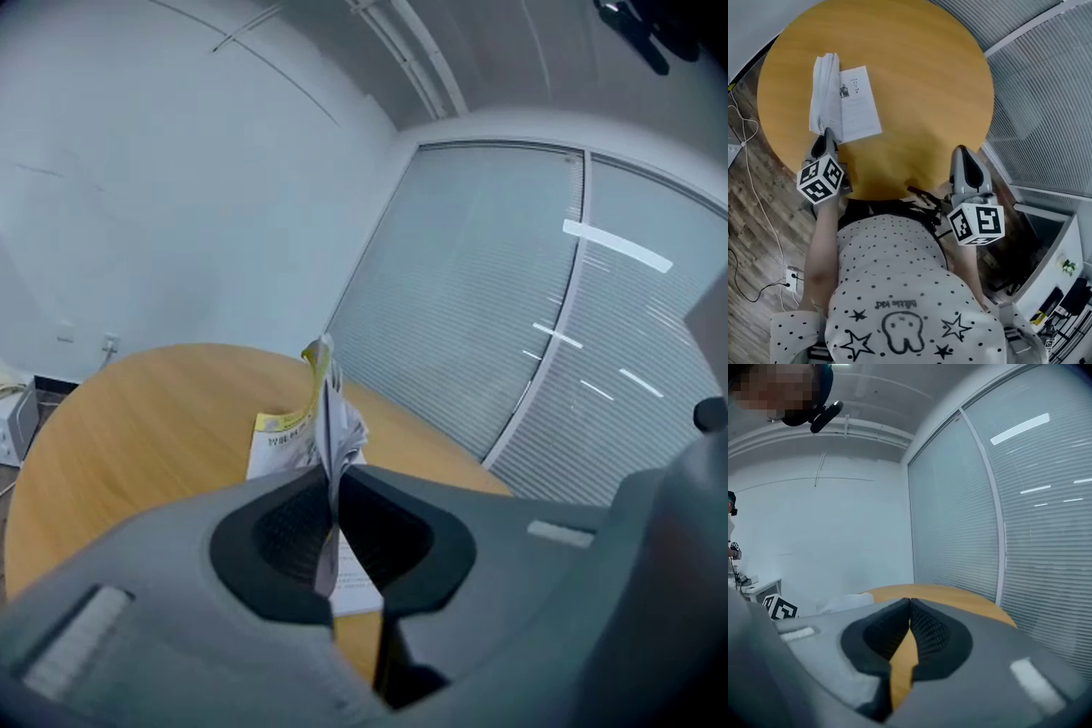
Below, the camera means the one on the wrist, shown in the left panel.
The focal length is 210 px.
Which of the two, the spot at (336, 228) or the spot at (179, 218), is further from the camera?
the spot at (336, 228)

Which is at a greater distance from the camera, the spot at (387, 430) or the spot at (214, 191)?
the spot at (214, 191)

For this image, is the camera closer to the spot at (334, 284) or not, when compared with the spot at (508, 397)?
no

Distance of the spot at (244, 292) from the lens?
1101 mm

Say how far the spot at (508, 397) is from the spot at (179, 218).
1663 mm

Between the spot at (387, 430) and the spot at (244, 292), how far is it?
1110 mm

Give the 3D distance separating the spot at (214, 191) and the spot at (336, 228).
801 mm

